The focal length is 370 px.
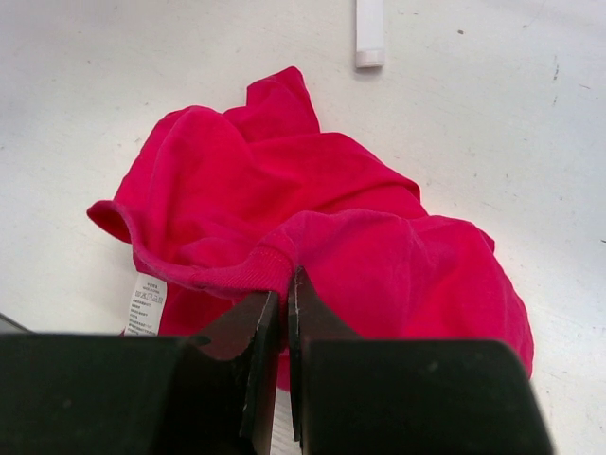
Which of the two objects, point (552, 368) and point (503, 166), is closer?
point (552, 368)

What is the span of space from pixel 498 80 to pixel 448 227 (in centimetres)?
21.9

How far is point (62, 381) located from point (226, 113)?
342 mm

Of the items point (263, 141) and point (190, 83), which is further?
point (190, 83)

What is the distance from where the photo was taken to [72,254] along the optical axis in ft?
1.13

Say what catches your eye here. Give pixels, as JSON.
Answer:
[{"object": "t-shirt", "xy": [311, 218]}]

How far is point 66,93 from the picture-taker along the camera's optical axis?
40.5cm

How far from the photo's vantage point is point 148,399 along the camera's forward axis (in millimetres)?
31

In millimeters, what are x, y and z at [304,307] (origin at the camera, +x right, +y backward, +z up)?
(0, -100, -20)

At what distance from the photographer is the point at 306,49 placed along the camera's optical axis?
0.41 meters

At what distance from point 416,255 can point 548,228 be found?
18.7cm

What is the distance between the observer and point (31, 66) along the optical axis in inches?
16.46

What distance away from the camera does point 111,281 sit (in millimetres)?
336

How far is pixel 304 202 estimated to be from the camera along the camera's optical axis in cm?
32.5

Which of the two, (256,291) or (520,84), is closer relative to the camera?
(256,291)

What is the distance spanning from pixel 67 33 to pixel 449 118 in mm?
448

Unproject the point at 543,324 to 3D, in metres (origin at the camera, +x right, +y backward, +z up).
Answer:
(0.206, -0.314, -0.078)

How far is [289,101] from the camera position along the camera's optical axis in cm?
35.7
